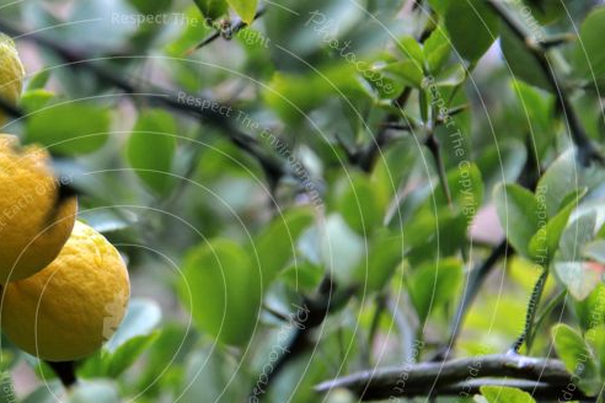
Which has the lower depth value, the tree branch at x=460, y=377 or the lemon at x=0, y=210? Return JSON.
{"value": "lemon"}
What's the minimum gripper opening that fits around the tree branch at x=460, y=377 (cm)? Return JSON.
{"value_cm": 1.1}
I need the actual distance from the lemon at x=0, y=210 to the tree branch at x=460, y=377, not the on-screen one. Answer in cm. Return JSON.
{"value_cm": 18.0}
